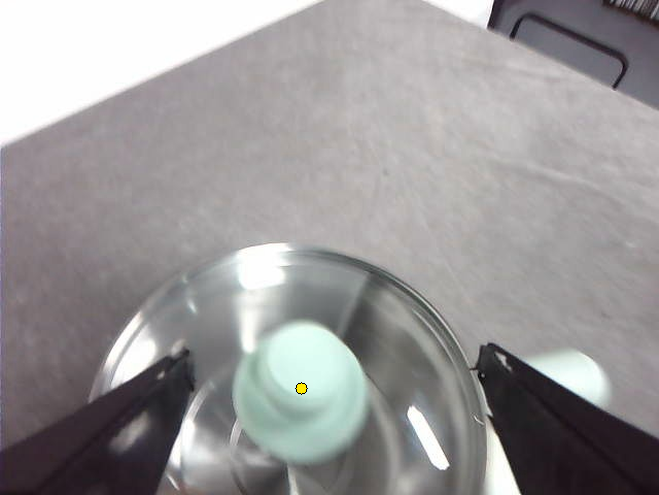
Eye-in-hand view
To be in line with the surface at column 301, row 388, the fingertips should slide 13mm left.
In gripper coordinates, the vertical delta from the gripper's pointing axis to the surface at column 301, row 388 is 26mm down.
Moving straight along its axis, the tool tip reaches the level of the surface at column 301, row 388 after 22mm.
